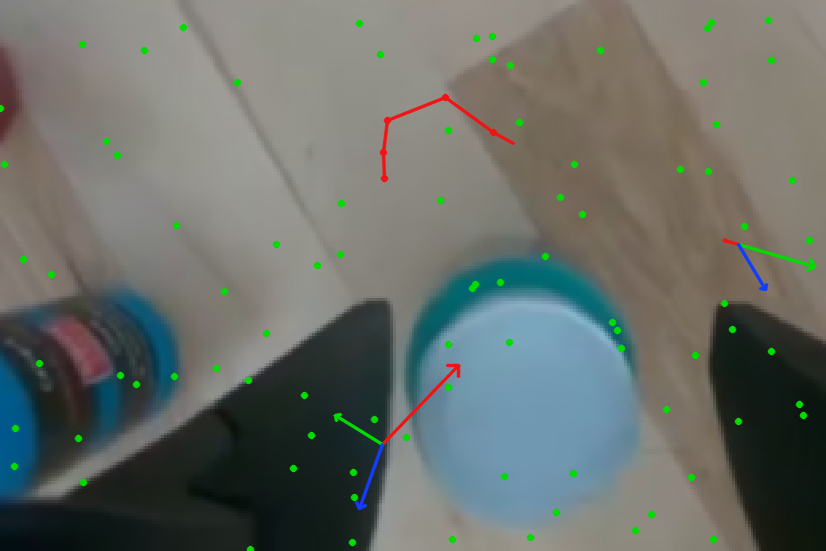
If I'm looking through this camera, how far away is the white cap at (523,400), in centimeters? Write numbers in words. Ten centimetres
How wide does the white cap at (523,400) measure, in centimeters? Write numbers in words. Three centimetres
